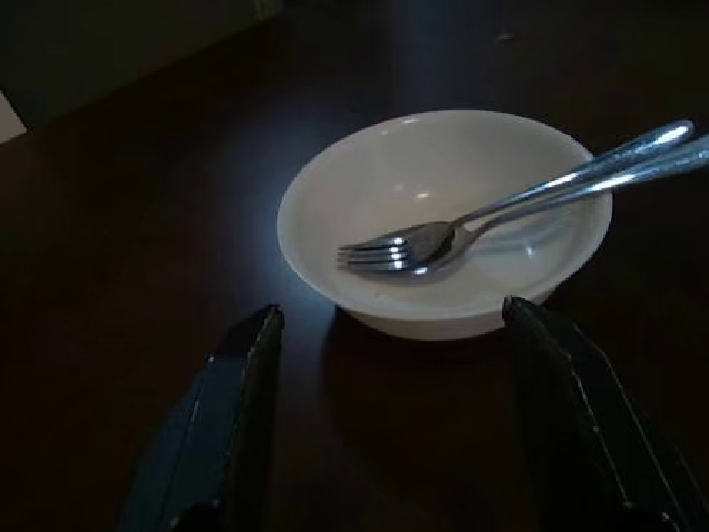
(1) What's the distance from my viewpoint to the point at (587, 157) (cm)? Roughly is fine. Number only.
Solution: 26
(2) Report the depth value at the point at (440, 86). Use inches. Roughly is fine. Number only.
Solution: 17
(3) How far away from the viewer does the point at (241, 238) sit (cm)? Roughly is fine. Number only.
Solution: 34
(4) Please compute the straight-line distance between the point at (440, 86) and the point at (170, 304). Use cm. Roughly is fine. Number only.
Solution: 25
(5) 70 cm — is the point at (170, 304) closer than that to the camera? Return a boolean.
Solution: True
